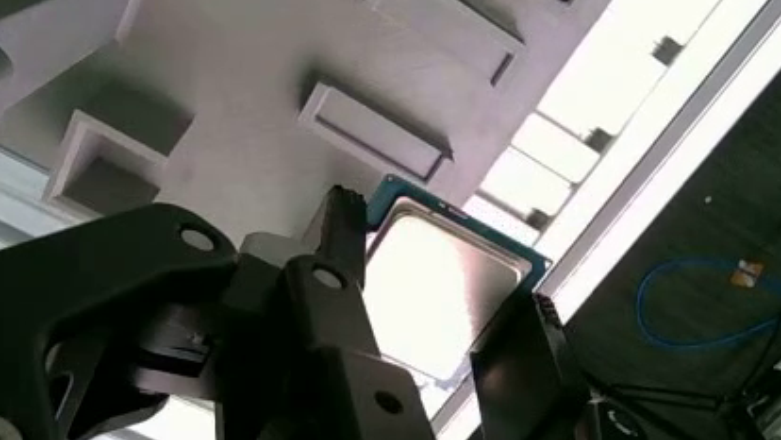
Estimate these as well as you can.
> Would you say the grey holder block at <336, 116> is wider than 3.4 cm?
No
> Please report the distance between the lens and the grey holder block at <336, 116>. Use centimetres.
Approximately 27.3 cm
